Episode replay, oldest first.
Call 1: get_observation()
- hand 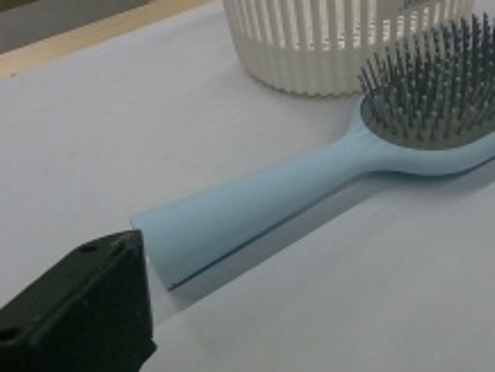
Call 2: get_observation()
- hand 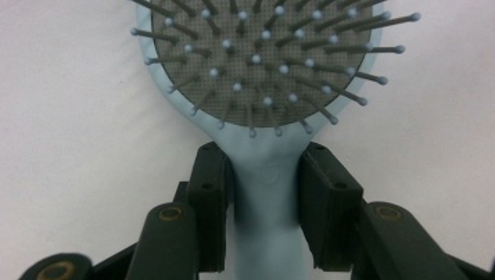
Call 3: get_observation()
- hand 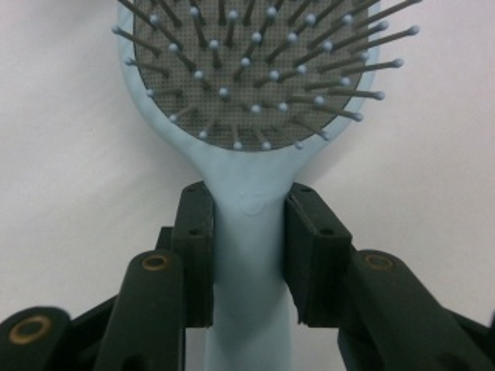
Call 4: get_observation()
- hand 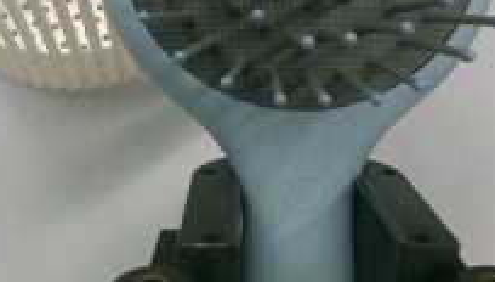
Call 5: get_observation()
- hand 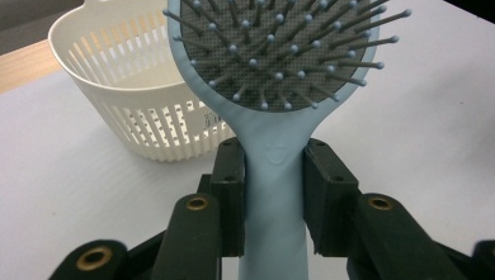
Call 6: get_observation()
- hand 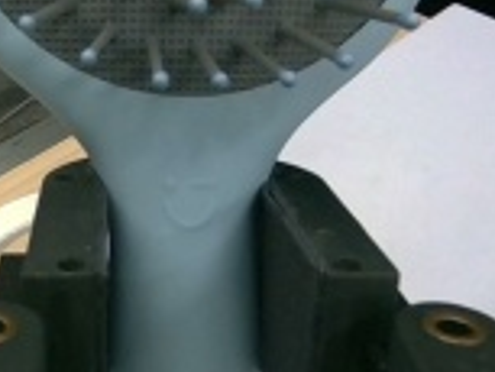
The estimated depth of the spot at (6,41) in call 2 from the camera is 4.1 inches.
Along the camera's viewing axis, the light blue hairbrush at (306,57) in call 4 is 3.4 inches out.
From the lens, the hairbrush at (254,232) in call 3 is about 3.5 inches away.
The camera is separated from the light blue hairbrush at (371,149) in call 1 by 8.7 inches.
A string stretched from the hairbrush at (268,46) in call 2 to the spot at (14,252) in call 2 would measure 5.0 inches.
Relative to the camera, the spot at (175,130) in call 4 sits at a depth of 9.1 inches.
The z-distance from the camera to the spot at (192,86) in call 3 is 3.2 inches.
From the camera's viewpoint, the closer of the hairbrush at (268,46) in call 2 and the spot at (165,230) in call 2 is the spot at (165,230) in call 2.
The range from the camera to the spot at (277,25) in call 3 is 3.2 inches.
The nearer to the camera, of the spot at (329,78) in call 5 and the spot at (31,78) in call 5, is the spot at (329,78) in call 5.
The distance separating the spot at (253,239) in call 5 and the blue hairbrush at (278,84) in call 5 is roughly 2.0 inches.
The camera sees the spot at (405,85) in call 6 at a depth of 19.2 inches.
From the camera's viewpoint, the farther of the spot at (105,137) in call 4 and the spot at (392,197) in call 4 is the spot at (105,137) in call 4.
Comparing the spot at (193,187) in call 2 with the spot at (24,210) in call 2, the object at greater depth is the spot at (24,210) in call 2.
